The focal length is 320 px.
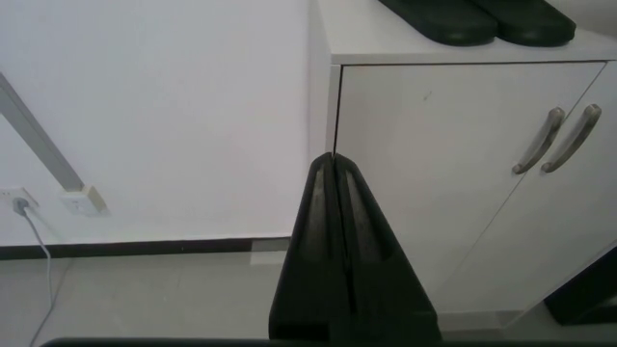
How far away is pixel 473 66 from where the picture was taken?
0.831 feet

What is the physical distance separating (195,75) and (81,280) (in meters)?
0.686

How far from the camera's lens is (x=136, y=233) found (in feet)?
2.711

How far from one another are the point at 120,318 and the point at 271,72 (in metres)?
0.714

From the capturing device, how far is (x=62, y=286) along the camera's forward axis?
2.712ft

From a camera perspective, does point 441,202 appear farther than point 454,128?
Yes

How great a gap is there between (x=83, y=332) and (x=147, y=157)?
46.8cm

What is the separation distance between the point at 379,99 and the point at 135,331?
804 mm

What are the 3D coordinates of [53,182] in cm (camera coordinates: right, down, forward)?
(-55.0, 1.1, 68.2)

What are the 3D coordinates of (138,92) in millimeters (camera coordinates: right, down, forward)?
(-291, -150, 547)

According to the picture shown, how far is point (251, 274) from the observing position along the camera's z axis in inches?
33.88

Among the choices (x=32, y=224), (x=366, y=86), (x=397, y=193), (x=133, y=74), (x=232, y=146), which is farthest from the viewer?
(x=32, y=224)

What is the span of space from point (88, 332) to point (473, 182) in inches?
34.86

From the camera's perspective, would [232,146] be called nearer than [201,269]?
Yes

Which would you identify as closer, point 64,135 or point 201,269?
point 64,135

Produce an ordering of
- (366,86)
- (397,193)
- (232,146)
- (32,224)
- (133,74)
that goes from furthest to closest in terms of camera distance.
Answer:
(32,224)
(232,146)
(133,74)
(397,193)
(366,86)

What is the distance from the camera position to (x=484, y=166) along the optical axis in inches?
13.48

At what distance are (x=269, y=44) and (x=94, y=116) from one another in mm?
352

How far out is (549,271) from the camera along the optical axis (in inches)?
22.07

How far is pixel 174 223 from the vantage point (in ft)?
2.636

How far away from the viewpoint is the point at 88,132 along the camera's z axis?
0.597 metres

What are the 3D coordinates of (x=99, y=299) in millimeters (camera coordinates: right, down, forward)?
(-531, 318, 807)

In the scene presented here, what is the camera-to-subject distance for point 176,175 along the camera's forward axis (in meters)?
0.687
